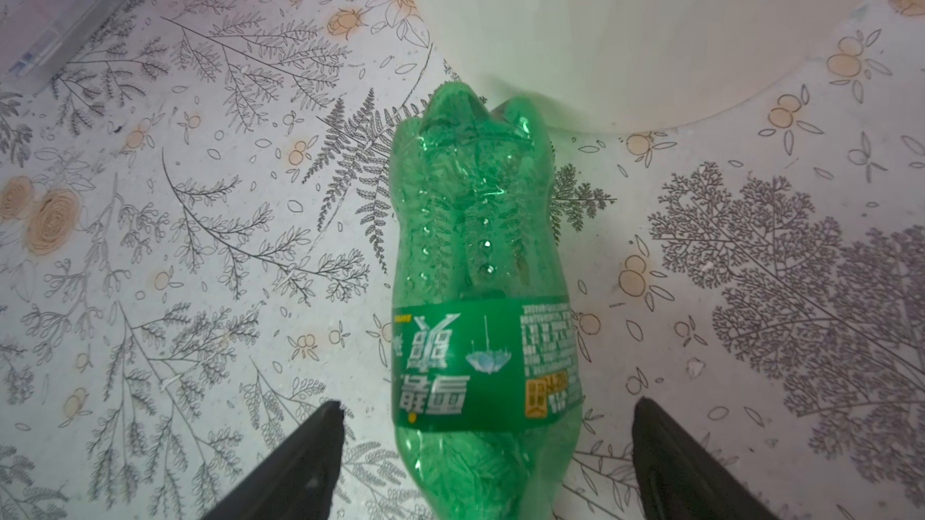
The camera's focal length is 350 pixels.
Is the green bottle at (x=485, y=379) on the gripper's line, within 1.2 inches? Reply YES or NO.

YES

